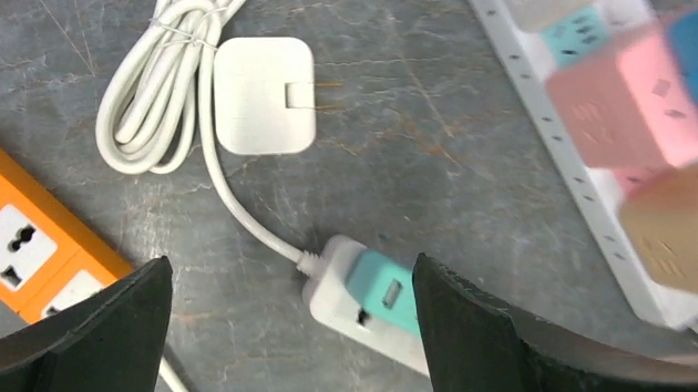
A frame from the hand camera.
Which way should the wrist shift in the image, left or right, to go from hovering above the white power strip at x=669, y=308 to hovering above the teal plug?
left
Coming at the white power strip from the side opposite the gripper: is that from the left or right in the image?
right
